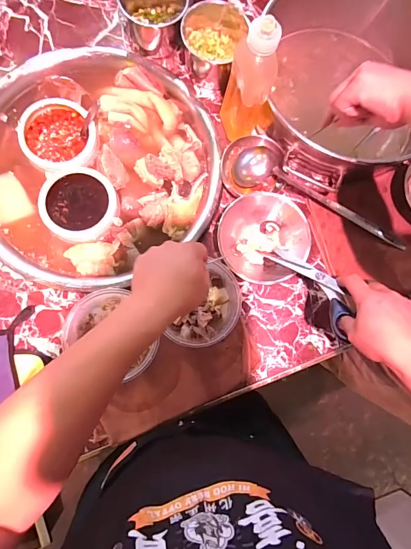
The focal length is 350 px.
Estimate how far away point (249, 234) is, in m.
0.553
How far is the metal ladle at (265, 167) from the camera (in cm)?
60.5
